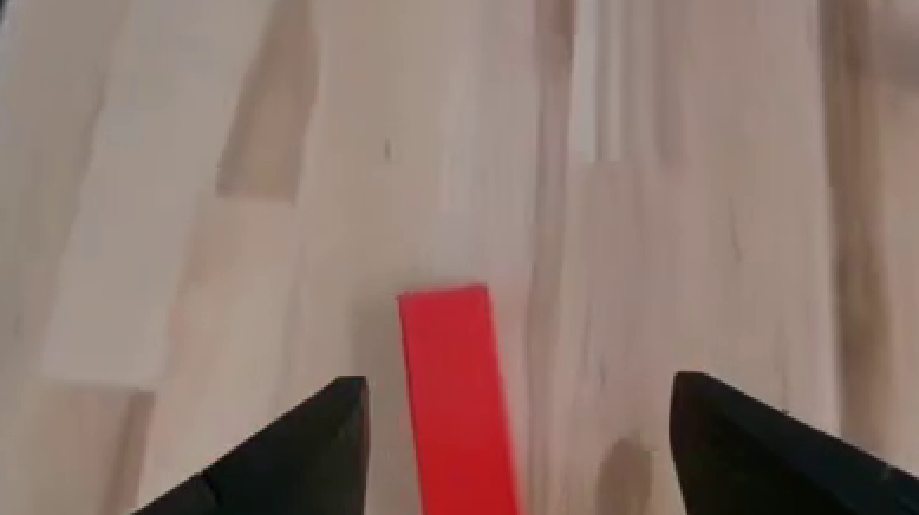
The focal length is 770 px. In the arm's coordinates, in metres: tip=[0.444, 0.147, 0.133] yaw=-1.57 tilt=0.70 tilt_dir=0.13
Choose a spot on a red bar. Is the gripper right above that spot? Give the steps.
Red bar: at (461, 433)
Spot straight below the gripper: (535, 474)
Gap right in the image: about -0.022 m
Gap up in the image: about 0.011 m
Image right, in the arm's axes = (cos(yaw), sin(yaw)) = (cos(-1.57), sin(-1.57)) = (0.001, -1.000)
Image up, in the arm's axes = (-sin(yaw), cos(yaw)) = (1.000, 0.001)
Move = gap right * image right + gap up * image up = -0.022 * (0.001, -1.000) + 0.011 * (1.000, 0.001) = (0.011, 0.022) m
New position = tip + move = (0.444, 0.147) + (0.011, 0.022) = (0.455, 0.169) m
Distance to move = sqrt(0.011^2 + 0.022^2) = 0.025 m
Lined up (within 0.02 m)? 0.025 >= 0.02, so no
